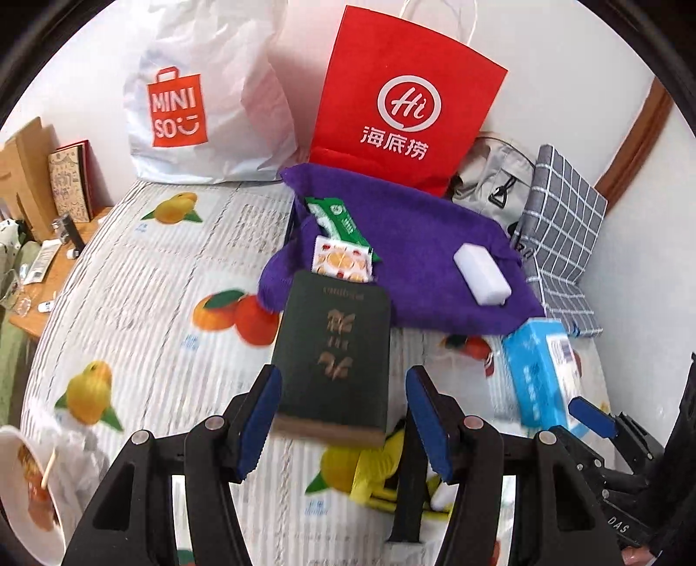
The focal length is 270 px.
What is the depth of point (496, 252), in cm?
36.2
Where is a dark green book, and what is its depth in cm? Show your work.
Pixel: (335, 353)
Endpoints: (272, 355), (388, 361)
Size in the image = √((388 - 272)² + (361 - 355)²) = 116 px
Real size ≈ 7.6 cm
Distance from the camera = focal length × real size / size in the image = 270 × 7.6 / 116 = 17.7 cm
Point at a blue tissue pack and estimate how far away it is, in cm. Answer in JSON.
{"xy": [543, 370], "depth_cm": 22.2}
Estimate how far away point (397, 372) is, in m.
0.242
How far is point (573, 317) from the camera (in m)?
0.339
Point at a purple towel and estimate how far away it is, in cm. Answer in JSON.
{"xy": [417, 243], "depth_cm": 34.5}
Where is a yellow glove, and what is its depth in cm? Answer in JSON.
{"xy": [370, 469], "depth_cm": 16.8}
